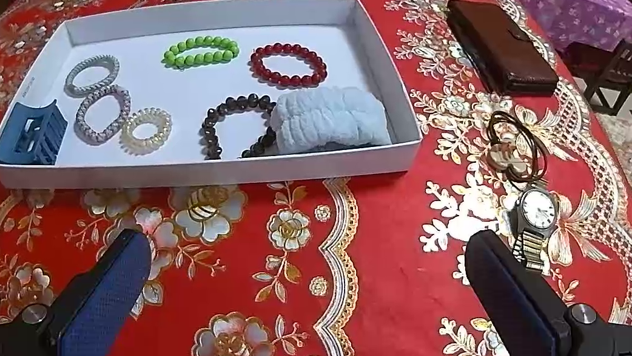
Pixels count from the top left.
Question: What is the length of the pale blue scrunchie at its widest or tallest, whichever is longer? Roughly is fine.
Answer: Around 8 cm.

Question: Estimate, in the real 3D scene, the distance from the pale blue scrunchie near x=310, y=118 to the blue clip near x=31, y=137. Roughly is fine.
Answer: Around 23 cm.

